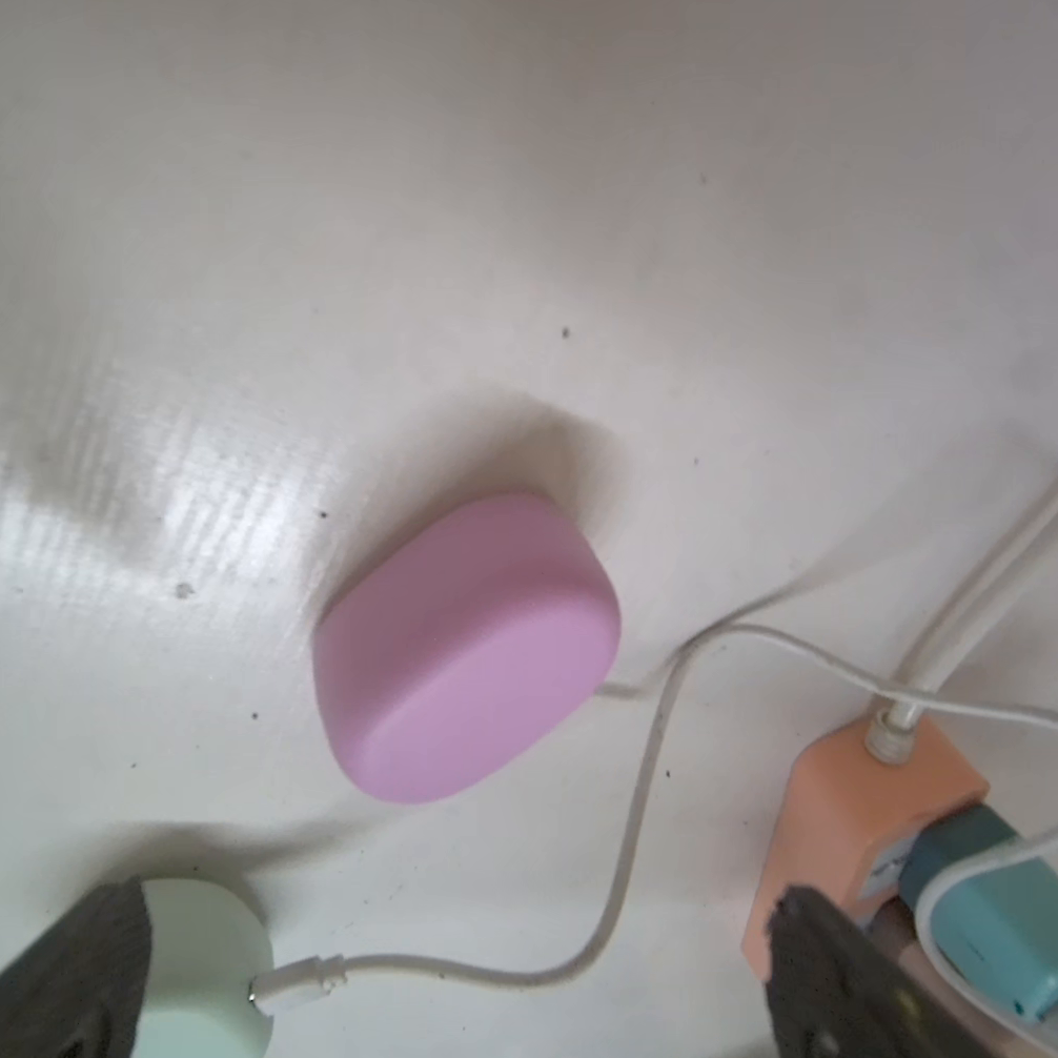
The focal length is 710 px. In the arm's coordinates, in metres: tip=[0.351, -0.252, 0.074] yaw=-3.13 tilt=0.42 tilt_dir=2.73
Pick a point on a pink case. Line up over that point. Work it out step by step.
Pink case: pixel (471, 642)
Going straight down, the gripper lands at: (384, 728)
Offset right in the picture ≈ 0.016 m
Offset up in the picture ≈ 0.014 m
Picture right, in the arm's axes = (cos(yaw), sin(yaw)) = (cos(-3.13), sin(-3.13)) = (-1.000, -0.012)
Picture up, in the arm's axes = (-sin(yaw), cos(yaw)) = (0.012, -1.000)
Move = offset right * picture right + offset up * picture up = 0.016 * (-1.000, -0.012) + 0.014 * (0.012, -1.000) = (-0.016, -0.014) m
Target = tip + move = (0.351, -0.252) + (-0.016, -0.014) = (0.335, -0.266) m
Distance to move = sqrt((-0.016)^2 + (-0.014)^2) = 0.021 m
Lined up to begin with (within 0.02 m)? 0.021 >= 0.02, so no
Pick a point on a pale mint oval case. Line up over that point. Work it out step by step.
Pale mint oval case: pixel (204, 1032)
Going straight down, the gripper lands at: (384, 728)
Offset right in the picture ≈ -0.045 m
Offset up in the picture ≈ -0.073 m
Picture right, in the arm's axes = (cos(yaw), sin(yaw)) = (cos(-3.13), sin(-3.13)) = (-1.000, -0.012)
Picture up, in the arm's axes = (-sin(yaw), cos(yaw)) = (0.012, -1.000)
Move = offset right * picture right + offset up * picture up = -0.045 * (-1.000, -0.012) + (-0.073) * (0.012, -1.000) = (0.044, 0.074) m
Target = tip + move = (0.351, -0.252) + (0.044, 0.074) = (0.395, -0.178) m
Distance to move = sqrt(0.044^2 + 0.074^2) = 0.086 m
Lined up to begin with (within 0.02 m)? 0.086 >= 0.02, so no
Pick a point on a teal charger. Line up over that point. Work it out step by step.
Teal charger: pixel (1018, 931)
Going straight down, the gripper lands at: (384, 728)
Offset right in the picture ≈ 0.164 m
Offset up in the picture ≈ -0.107 m
Picture right, in the arm's axes = (cos(yaw), sin(yaw)) = (cos(-3.13), sin(-3.13)) = (-1.000, -0.012)
Picture up, in the arm's axes = (-sin(yaw), cos(yaw)) = (0.012, -1.000)
Move = offset right * picture right + offset up * picture up = 0.164 * (-1.000, -0.012) + (-0.107) * (0.012, -1.000) = (-0.165, 0.105) m
Target = tip + move = (0.351, -0.252) + (-0.165, 0.105) = (0.186, -0.147) m
Distance to move = sqrt((-0.165)^2 + 0.105^2) = 0.196 m
Lined up to begin with (within 0.02 m)? 0.196 >= 0.02, so no
